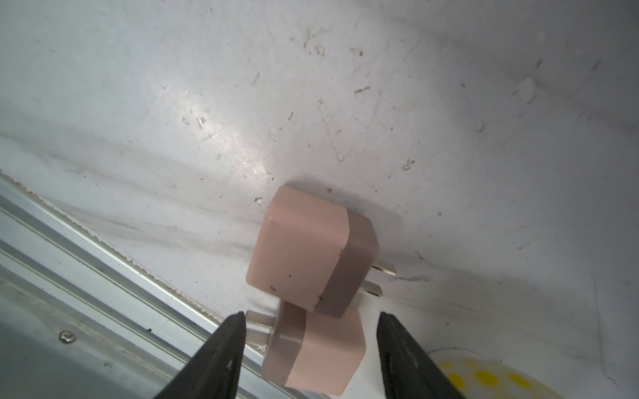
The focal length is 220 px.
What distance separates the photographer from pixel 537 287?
4.59 inches

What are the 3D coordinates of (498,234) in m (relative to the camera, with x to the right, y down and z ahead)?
(0.090, 0.016, 0.107)

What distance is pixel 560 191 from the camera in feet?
0.32

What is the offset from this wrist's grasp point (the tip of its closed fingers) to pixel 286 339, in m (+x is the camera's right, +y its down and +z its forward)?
(-0.012, 0.010, 0.008)

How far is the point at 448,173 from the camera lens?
9.8cm

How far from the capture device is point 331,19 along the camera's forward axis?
0.08m

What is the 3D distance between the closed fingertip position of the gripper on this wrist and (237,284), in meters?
0.05

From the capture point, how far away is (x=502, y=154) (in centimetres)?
9.4

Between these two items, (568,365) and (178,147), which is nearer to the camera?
(178,147)

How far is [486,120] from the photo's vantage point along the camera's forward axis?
0.09 m

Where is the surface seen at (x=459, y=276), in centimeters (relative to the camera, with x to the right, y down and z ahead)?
(7.8, 3.8, 11.7)

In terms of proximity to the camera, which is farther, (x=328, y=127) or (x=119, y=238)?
(x=119, y=238)

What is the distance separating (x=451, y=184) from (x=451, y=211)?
1.3 cm

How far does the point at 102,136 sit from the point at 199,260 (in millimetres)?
69

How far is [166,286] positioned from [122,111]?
9.0 centimetres

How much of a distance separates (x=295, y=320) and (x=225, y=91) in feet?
0.33

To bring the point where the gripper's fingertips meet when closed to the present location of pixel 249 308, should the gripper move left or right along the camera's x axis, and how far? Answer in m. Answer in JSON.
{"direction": "left", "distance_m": 0.037}

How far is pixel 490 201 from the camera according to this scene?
0.10 meters

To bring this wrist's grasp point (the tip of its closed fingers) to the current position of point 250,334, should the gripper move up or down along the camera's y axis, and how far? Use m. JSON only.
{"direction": "down", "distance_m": 0.029}

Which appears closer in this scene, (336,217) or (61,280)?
(336,217)

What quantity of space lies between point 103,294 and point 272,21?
0.553ft

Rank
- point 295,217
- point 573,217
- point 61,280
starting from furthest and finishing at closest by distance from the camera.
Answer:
1. point 61,280
2. point 573,217
3. point 295,217

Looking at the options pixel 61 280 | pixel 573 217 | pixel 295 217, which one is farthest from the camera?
pixel 61 280

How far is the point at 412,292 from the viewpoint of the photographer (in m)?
0.12

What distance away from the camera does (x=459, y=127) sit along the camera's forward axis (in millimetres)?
91

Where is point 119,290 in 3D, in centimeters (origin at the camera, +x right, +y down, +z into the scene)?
(-11.4, 5.1, 13.3)

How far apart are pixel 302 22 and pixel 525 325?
183 mm
